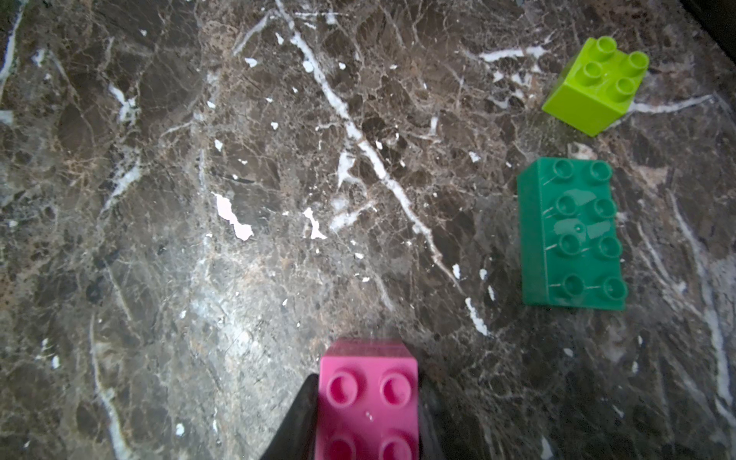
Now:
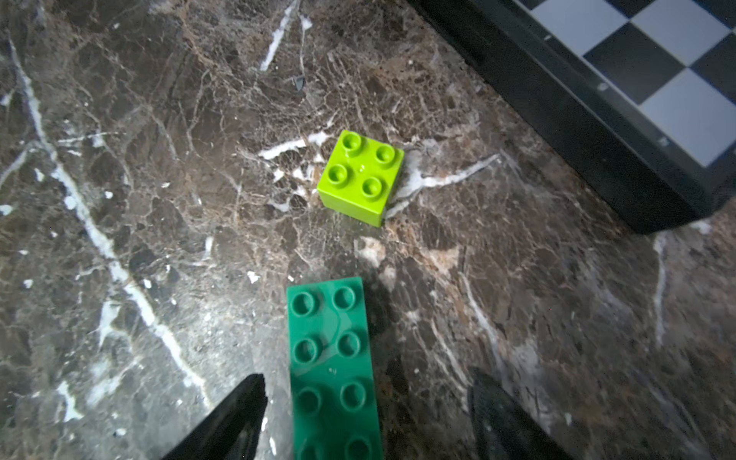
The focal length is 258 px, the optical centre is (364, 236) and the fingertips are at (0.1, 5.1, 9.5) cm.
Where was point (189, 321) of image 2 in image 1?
[417, 181]
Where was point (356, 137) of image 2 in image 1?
[609, 42]
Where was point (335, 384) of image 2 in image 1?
[587, 237]
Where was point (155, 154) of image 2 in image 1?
[383, 39]
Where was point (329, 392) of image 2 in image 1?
[581, 243]
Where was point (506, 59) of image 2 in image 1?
out of view
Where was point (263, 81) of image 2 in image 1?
out of view
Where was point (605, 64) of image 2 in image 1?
out of view
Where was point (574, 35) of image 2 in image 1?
out of view
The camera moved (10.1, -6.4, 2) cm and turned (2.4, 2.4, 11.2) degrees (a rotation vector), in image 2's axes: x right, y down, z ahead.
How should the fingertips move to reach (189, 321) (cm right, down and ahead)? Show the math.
Same point in image 1: (417, 181)
Lens distortion: small
Without the rotation = (417, 181) rotated by (-2.4, -2.4, -11.2) degrees = (395, 184)
Shift in x = 395 - 189 = 206 px
Pixels from centre = 395 - 364 = 31 px
Depth = (focal length · move right - pixels from centre · move ahead) / shift = (258 · 10.1 - 31 · 2) / 206 = (2605.8 - 62) / 206 = 2543.8 / 206 = 12.3 cm
Right of the camera ≈ -8.3 cm
Down from the camera ≈ 3.8 cm
Offset = (right, down, depth) - fingertips = (-8.3, 3.8, 12.3) - (0.1, 5.1, 9.5) = (-8.4, -1.3, 2.8) cm
Between the fingers? no
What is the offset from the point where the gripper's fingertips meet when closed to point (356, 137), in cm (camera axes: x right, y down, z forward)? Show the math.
Same point in image 1: (609, 42)
Lens distortion: small
Without the rotation = (609, 42) rotated by (-2.4, -2.4, -11.2) degrees = (544, 25)
Shift in x = 544 - 356 = 188 px
Pixels from centre = 544 - 364 = 180 px
Depth = (focal length · move right - pixels from centre · move ahead) / shift = (258 · 10.1 - 180 · 2) / 188 = (2605.8 - 360) / 188 = 2245.8 / 188 = 11.9 cm
Right of the camera ≈ -0.4 cm
Down from the camera ≈ -4.3 cm
Offset = (right, down, depth) - fingertips = (-0.4, -4.3, 11.9) - (0.1, 5.1, 9.5) = (-0.5, -9.4, 2.4) cm
Between the fingers? no
